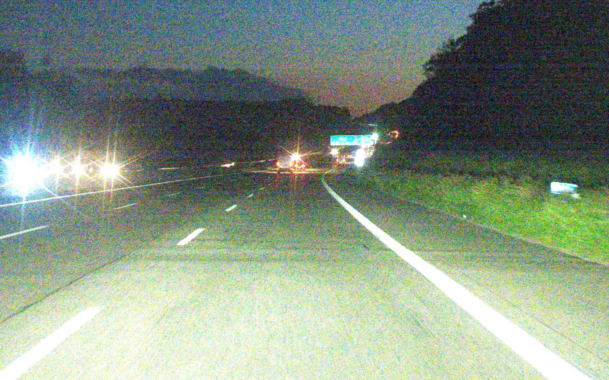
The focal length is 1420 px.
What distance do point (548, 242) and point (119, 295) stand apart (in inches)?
548

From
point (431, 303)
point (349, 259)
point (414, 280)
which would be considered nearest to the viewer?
point (431, 303)

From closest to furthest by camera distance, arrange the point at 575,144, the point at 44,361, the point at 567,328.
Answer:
the point at 44,361, the point at 567,328, the point at 575,144

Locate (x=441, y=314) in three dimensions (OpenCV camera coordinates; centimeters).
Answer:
(140, 127, 1451)

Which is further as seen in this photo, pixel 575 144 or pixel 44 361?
pixel 575 144

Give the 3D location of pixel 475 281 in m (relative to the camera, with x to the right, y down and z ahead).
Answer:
(2.22, 1.19, 18.49)

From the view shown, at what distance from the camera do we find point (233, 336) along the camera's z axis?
12511mm

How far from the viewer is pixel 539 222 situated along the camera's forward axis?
30.4 meters

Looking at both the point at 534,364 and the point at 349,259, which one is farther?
the point at 349,259

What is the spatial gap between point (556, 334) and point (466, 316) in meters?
1.51

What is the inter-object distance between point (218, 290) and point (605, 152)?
91.8 ft

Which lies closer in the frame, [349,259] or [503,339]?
[503,339]

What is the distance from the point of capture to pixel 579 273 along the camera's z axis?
2024cm

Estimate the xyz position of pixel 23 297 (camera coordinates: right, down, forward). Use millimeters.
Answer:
(-3105, 1178, 15669)

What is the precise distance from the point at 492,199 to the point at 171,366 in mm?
29366

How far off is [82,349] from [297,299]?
464cm

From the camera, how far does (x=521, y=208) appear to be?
112ft

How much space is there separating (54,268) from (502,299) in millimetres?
6722

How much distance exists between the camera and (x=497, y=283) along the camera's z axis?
1838 cm

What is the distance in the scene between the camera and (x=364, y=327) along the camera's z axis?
13220 mm

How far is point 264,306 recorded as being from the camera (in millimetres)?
14995

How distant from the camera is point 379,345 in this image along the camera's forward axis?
12.0 metres

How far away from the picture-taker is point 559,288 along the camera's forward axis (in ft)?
58.1
